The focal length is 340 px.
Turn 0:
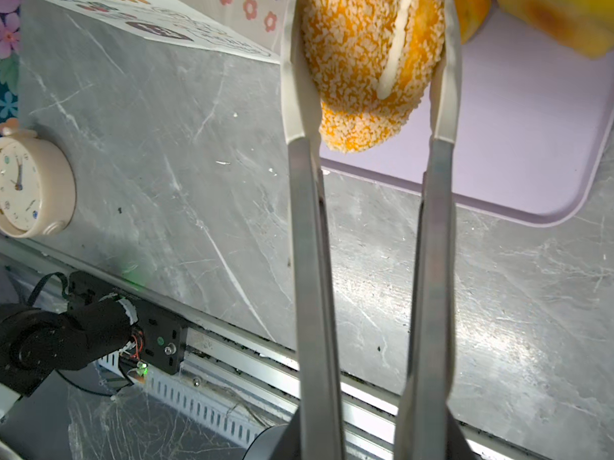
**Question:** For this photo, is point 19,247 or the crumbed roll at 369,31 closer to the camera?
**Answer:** The crumbed roll at 369,31

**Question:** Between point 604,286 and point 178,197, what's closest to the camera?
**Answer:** Point 604,286

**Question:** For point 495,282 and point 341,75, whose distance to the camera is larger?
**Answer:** Point 495,282

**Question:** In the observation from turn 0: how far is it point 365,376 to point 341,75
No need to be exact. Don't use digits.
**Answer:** Thirty-one centimetres

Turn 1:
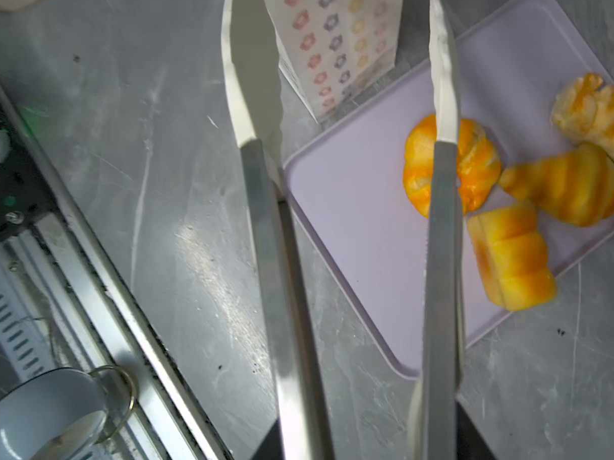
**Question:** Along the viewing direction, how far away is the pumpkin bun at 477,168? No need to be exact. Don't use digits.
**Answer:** Thirty-three centimetres

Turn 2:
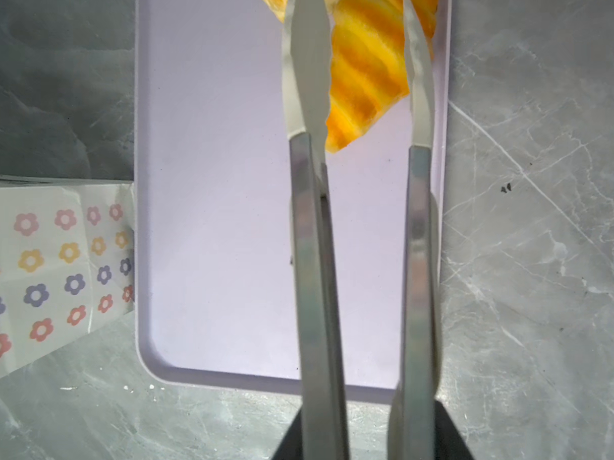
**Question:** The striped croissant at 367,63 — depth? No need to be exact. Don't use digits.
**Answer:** Twenty-four centimetres

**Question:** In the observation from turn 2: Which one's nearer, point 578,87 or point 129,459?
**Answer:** Point 578,87

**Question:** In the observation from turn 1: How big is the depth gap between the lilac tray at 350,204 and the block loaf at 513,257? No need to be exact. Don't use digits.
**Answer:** Ten centimetres

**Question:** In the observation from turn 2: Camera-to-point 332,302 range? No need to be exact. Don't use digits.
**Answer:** Eight centimetres

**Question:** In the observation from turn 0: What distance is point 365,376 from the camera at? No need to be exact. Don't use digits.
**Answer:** Thirty-six centimetres

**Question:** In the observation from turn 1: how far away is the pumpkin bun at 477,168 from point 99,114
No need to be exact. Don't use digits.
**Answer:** Forty-three centimetres

